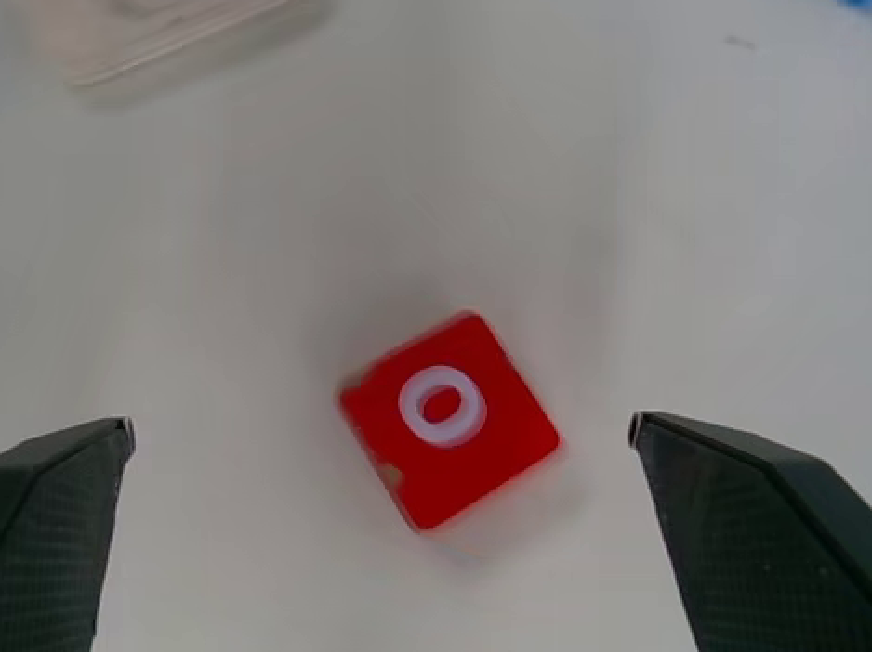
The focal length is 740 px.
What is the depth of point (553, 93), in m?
0.176
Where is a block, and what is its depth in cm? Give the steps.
Location: (449, 418)
Opposite edges: (373, 465), (518, 374)
Apparent span = √((518 - 373)² + (465 - 374)²) = 171 px
Physical span ≈ 3.3 cm
Distance from the camera = focal length · physical span / apparent span = 740 · 3.3 / 171 = 14.3 cm
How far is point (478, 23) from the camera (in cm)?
18.0
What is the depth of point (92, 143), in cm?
17.3
